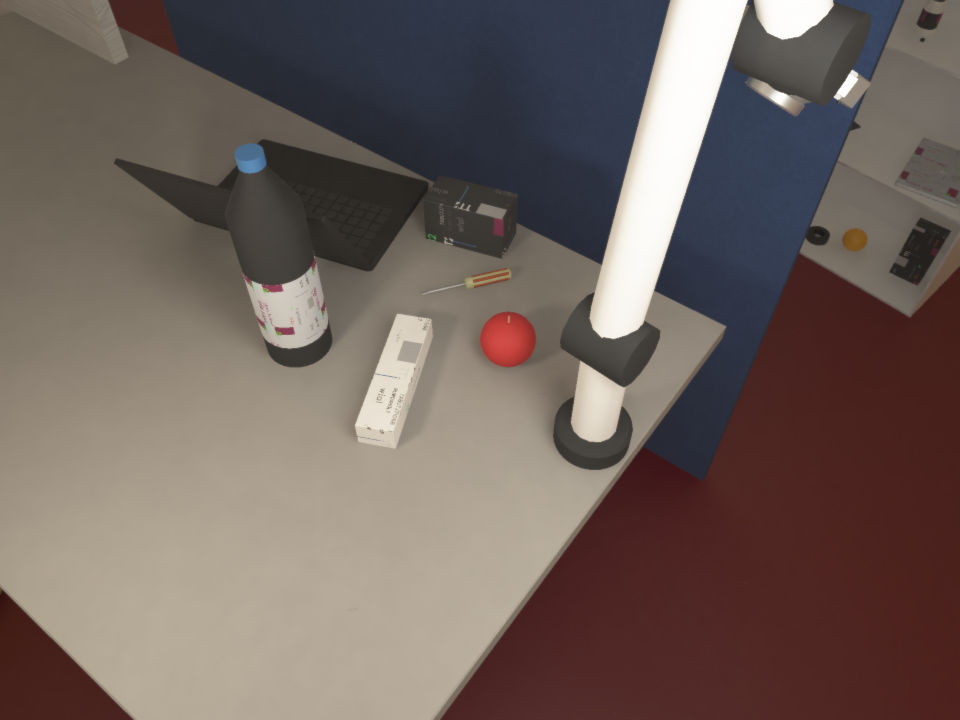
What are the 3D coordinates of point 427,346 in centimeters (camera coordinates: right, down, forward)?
(-7.0, -1.8, 108.0)

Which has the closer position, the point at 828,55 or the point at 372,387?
the point at 828,55

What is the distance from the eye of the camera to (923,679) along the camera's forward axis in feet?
5.092

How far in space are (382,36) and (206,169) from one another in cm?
45.5

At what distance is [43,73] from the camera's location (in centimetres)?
151.3

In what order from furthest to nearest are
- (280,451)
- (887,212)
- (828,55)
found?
(887,212) > (280,451) > (828,55)

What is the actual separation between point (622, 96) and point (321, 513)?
809 millimetres

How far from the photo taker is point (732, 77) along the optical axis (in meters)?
1.159

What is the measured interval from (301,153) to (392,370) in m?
0.511

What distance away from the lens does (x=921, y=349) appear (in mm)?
2067

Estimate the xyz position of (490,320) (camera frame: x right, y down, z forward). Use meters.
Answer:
(0.014, -0.051, 1.045)

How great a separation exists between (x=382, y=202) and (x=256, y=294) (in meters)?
0.354

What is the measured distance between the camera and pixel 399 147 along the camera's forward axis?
1732 millimetres

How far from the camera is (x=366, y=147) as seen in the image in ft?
5.921

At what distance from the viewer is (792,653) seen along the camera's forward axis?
5.195 feet

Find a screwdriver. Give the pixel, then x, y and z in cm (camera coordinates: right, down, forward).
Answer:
(478, 280), at (-0.2, -11.3, 115.1)

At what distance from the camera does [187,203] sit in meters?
1.152

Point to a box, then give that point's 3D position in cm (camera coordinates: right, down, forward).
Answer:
(470,216), at (-1.4, -20.5, 115.9)

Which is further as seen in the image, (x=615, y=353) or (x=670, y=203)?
(x=615, y=353)
